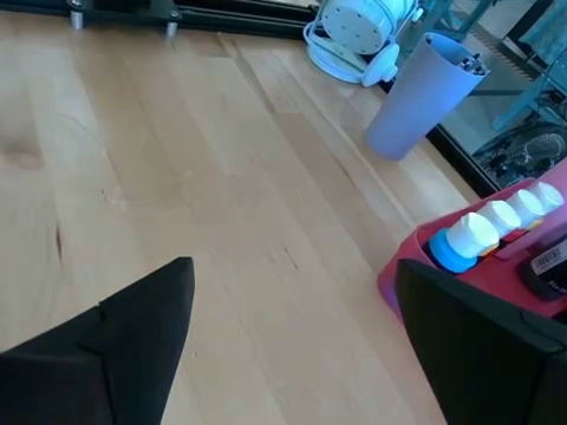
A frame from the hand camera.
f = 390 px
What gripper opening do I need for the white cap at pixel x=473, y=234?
approx. 3.1 cm
